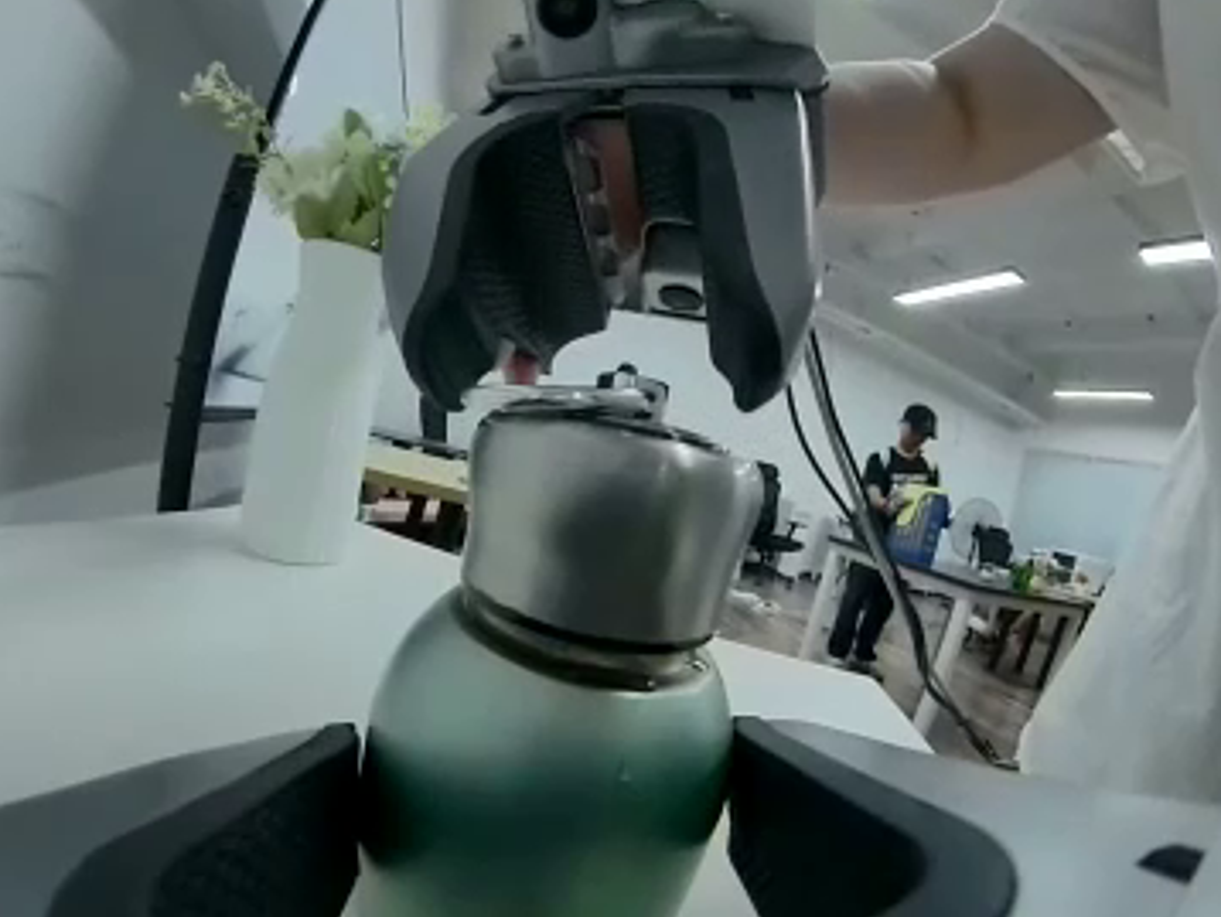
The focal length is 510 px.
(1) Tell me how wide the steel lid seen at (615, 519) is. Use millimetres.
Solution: 51 millimetres, roughly.
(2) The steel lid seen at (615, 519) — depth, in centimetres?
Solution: About 8.4 centimetres from the camera.
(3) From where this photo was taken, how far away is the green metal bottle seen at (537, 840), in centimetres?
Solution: It's roughly 7.7 centimetres from the lens.
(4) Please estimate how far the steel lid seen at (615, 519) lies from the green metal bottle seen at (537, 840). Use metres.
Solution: Around 0.058 metres.
